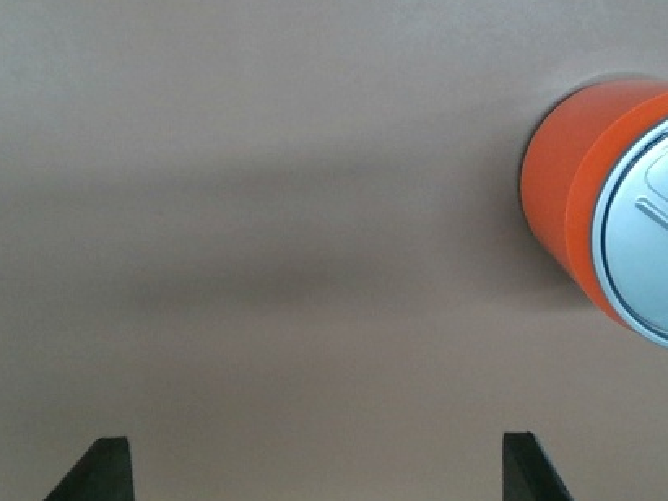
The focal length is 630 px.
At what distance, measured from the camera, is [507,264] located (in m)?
0.608

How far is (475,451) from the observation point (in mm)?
667

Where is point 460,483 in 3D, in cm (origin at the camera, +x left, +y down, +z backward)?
(-13.6, 24.8, -67.9)

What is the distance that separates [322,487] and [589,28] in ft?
1.762

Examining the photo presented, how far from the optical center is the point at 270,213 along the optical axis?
0.619 m

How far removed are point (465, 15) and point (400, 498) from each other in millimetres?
501

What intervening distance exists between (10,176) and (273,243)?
0.273 meters

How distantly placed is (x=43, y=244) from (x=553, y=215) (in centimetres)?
49.9

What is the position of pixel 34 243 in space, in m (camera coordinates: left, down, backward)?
(0.305, -0.008, -0.654)

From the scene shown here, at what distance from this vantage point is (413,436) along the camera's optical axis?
67.0cm

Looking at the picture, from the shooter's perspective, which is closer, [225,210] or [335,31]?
[335,31]

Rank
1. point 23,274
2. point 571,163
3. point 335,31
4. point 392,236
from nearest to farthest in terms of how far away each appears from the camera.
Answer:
point 571,163
point 335,31
point 392,236
point 23,274

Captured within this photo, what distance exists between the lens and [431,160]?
588mm

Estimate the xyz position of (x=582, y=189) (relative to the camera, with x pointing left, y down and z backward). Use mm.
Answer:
(-163, -40, -404)

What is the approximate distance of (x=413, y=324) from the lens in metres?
0.635

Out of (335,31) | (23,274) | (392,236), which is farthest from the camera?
(23,274)

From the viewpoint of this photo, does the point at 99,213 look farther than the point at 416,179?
Yes

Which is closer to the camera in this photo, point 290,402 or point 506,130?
point 506,130

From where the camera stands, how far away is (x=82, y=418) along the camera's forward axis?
0.706 m

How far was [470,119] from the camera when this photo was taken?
1.883 feet

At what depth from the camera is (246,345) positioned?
0.661 metres

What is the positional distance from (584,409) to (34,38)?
65.3 cm

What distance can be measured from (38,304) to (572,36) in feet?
1.946
